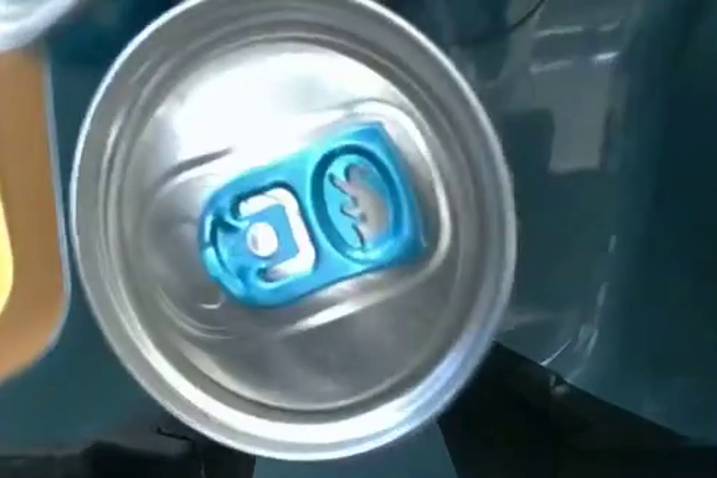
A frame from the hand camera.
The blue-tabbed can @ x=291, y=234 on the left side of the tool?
yep

